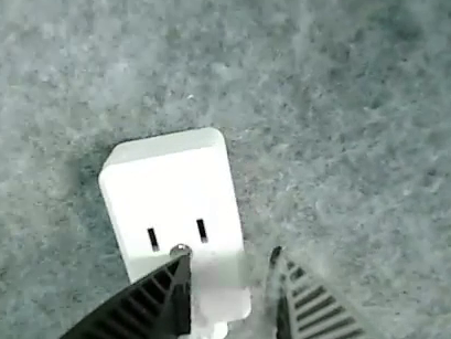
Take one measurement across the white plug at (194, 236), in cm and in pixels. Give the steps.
Actual size ≈ 3.1 cm
Opposite edges: (120, 251), (240, 228)
Size in the image = sqrt((240 - 120)^2 + (251 - 228)^2) = 122 px
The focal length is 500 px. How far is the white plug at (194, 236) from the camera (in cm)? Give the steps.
Distance = focal length * actual size / size in the image = 500 * 3.1 / 122 = 12.7 cm
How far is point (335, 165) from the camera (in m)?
0.128
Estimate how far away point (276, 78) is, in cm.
11.9
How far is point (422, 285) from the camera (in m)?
0.143
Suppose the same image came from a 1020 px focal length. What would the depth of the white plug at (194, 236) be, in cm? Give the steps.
Distance = focal length * actual size / size in the image = 1020 * 3.1 / 122 = 25.9 cm
